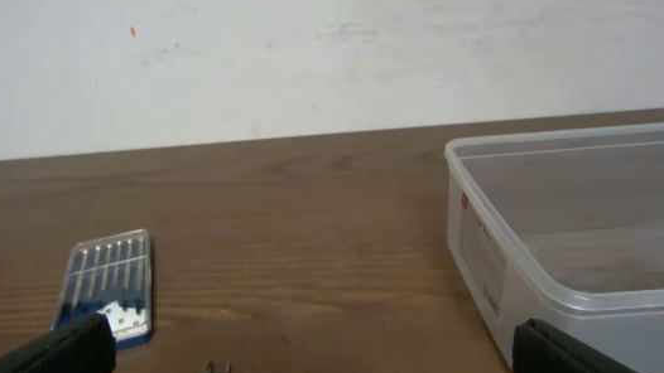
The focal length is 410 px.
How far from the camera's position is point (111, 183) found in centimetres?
51.7

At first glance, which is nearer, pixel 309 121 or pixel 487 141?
pixel 487 141

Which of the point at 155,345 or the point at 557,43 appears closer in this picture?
the point at 155,345

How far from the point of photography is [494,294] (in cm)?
26.8

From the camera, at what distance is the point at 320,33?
53.7 centimetres

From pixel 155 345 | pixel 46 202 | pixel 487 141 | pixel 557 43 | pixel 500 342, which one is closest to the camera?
pixel 500 342

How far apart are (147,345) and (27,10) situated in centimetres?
46.5

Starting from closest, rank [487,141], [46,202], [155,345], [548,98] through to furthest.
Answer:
[155,345], [487,141], [46,202], [548,98]

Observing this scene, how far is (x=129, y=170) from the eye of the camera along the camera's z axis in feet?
1.793

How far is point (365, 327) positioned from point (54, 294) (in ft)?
0.891

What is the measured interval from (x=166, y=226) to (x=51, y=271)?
0.366 ft

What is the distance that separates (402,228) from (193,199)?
241mm

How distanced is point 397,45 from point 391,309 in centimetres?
37.0

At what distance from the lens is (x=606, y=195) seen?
370 millimetres

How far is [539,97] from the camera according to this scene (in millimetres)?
606

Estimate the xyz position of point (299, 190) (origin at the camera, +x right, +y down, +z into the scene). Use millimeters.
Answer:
(-38, 5, 479)

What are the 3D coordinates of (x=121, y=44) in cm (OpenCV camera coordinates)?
(-27.5, -18.6, 52.5)

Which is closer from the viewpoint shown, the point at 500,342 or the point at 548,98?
the point at 500,342

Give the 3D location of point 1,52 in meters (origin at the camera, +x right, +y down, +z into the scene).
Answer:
(-0.435, -0.177, 0.519)

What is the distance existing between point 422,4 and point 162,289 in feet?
1.485

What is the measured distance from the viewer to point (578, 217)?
0.384 m

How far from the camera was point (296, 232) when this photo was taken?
410mm

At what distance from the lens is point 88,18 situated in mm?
507
